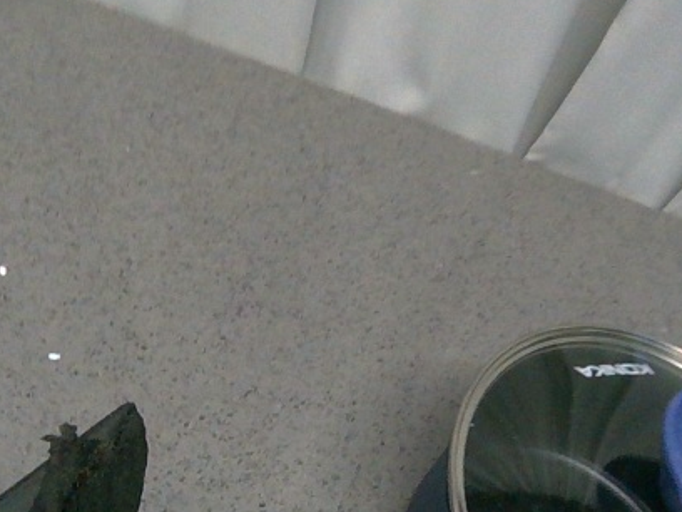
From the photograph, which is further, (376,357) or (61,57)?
(61,57)

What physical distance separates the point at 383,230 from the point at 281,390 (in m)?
0.15

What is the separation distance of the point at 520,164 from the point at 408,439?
0.29m

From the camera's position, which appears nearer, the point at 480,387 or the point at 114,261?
the point at 480,387

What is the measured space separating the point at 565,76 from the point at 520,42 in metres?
0.04

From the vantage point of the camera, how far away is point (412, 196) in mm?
485

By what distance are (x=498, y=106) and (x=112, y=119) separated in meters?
0.29

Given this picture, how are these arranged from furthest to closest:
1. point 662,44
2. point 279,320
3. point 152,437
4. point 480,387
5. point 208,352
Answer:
point 662,44, point 279,320, point 208,352, point 152,437, point 480,387

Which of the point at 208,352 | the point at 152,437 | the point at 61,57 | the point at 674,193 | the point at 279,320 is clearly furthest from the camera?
the point at 674,193

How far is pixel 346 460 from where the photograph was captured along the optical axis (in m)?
0.32

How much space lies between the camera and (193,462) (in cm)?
30.4

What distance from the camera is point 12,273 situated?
1.174 ft

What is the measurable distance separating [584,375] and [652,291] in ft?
0.78

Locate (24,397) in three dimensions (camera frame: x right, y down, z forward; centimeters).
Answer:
(-14.8, 6.6, 30.9)

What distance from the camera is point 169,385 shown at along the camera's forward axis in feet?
1.08

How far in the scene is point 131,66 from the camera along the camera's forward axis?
0.51 m

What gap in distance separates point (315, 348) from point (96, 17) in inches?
13.67

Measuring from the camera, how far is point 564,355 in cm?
28.2

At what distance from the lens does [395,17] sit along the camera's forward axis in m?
0.51

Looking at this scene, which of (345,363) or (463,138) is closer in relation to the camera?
(345,363)

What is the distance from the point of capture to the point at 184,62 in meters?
0.53

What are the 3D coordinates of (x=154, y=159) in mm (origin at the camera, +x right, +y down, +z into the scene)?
(-122, -62, 446)

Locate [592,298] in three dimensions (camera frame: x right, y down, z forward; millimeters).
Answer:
(174, 30, 456)
